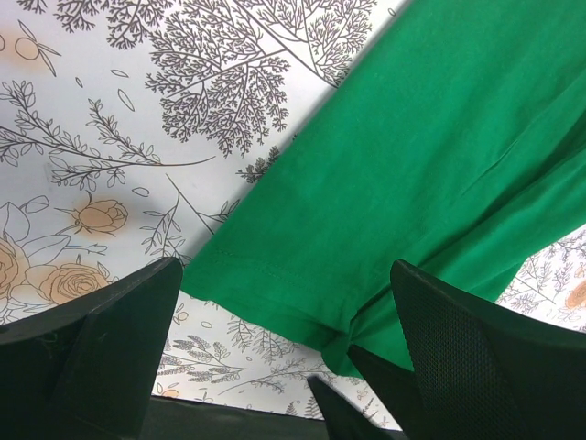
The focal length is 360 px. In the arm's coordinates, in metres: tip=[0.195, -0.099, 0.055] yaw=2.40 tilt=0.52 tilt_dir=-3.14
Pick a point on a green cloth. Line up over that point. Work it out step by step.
Green cloth: pixel (442, 160)
Where the gripper would land: (254, 224)
Error right in the picture ≈ 0.111 m
Error up in the picture ≈ 0.019 m
Picture right, in the arm's axes = (cos(yaw), sin(yaw)) = (cos(2.40), sin(2.40)) = (-0.737, 0.675)
Picture up, in the arm's axes = (-sin(yaw), cos(yaw)) = (-0.675, -0.737)
Move = error right · picture right + error up · picture up = 0.111 · (-0.737, 0.675) + 0.019 · (-0.675, -0.737) = (-0.095, 0.061) m
Goal = tip + move = (0.195, -0.099) + (-0.095, 0.061) = (0.100, -0.038) m
Distance to move = √((-0.095)² + 0.061²) = 0.113 m
Lined up before moving (within 0.02 m)? 0.113 ≥ 0.02, so no
